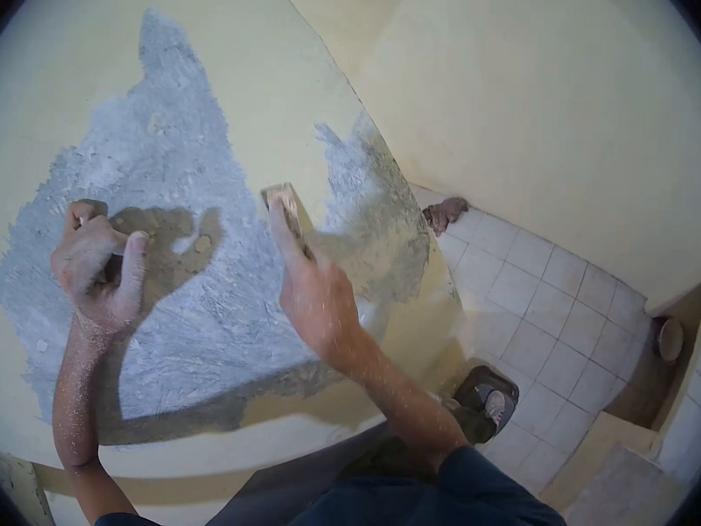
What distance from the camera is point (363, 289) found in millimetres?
515

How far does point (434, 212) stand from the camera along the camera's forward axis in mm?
2211

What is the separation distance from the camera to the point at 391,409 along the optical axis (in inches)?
11.03

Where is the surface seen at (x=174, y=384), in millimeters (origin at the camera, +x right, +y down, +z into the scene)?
(-243, 168, 286)

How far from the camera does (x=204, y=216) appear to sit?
232 millimetres

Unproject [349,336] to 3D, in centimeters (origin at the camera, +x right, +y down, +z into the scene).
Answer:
(-0.1, 7.3, 26.1)

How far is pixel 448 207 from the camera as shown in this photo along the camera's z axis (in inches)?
81.90

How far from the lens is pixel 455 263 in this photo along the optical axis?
204.5 cm

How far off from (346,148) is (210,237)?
7.75 inches

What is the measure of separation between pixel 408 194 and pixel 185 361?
45.3 cm

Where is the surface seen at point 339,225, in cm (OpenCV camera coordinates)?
(-1.5, -5.3, 38.1)

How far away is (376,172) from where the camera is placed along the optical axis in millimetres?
385

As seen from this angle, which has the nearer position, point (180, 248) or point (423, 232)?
point (180, 248)

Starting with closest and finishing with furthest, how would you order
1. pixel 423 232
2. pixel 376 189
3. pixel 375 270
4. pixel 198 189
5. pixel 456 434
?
pixel 198 189 → pixel 456 434 → pixel 376 189 → pixel 375 270 → pixel 423 232

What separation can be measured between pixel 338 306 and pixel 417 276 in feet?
1.523

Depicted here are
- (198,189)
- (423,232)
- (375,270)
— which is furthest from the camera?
(423,232)

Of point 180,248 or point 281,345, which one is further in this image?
point 281,345

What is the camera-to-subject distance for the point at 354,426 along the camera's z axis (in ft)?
3.512

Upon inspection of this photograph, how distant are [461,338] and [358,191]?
1.723 metres

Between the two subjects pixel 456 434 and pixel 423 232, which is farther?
pixel 423 232

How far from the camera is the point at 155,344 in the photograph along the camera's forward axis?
0.798 feet

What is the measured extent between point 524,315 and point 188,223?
210.8 cm

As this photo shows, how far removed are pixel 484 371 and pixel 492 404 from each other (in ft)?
1.929
